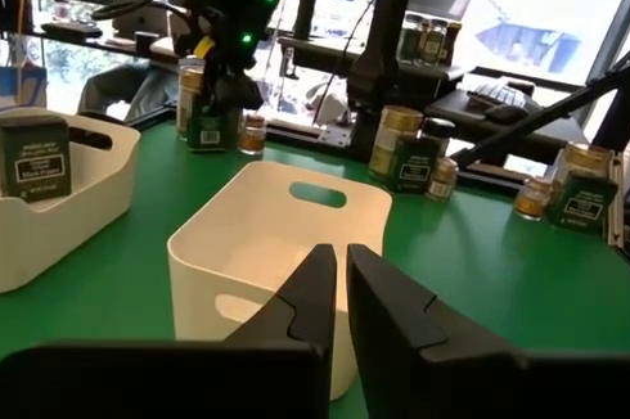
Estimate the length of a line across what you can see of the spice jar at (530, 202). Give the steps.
Physical size: about 6.5 cm
Edges: (523, 217), (544, 178)
Apparent size = sqrt((544 - 523)^2 + (217 - 178)^2) = 44 px
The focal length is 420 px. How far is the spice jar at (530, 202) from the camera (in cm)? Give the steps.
Depth = focal length * physical size / apparent size = 420 * 6.5 / 44 = 62.0 cm
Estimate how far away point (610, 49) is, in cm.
275.4
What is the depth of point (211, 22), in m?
0.48
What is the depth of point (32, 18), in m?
2.17
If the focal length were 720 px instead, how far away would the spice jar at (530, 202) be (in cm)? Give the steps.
Depth = focal length * physical size / apparent size = 720 * 6.5 / 44 = 106.4 cm
